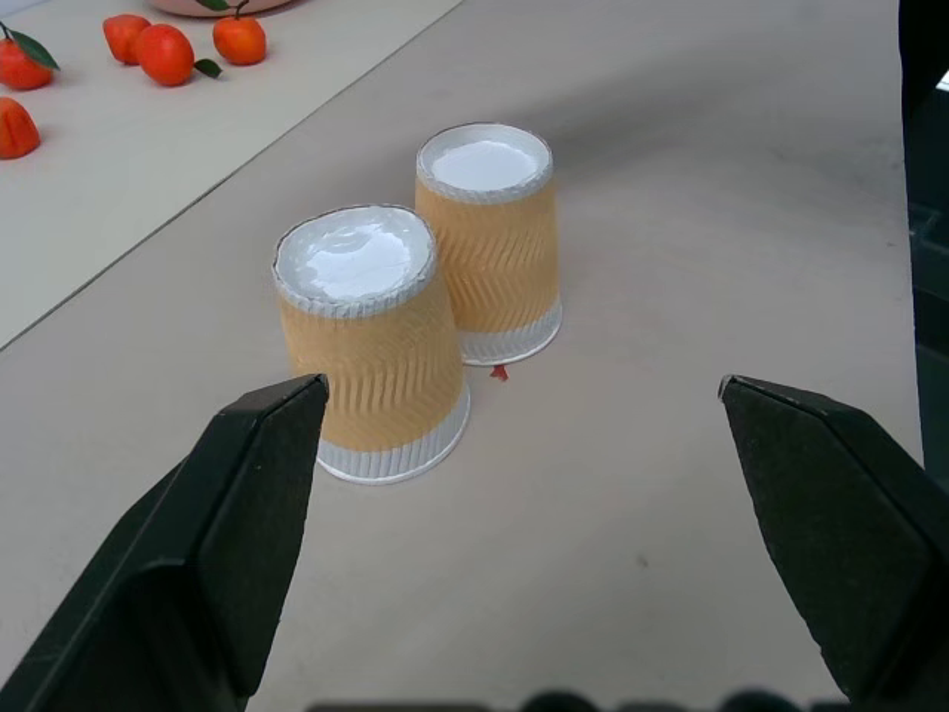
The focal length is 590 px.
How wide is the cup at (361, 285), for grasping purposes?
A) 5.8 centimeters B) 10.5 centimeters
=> A
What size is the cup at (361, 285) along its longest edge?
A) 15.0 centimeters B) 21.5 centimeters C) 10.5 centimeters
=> C
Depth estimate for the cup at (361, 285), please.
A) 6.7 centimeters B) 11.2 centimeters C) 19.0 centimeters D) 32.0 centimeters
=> C
